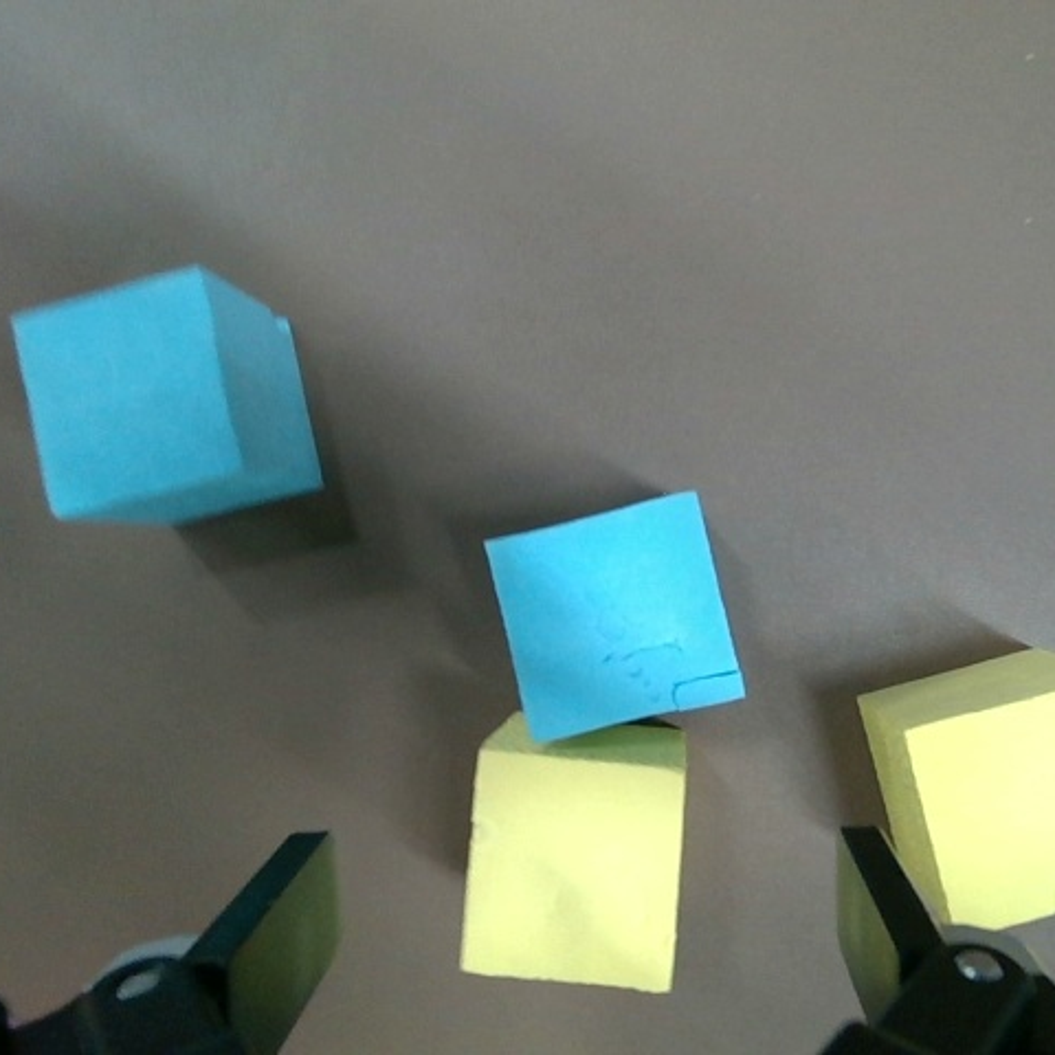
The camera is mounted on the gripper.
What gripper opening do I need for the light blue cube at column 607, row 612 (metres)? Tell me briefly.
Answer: It measures about 0.061 meters.
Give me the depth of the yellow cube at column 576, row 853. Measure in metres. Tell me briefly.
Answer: 0.235 meters, roughly.
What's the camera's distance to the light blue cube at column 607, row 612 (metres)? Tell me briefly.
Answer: 0.238 meters, roughly.
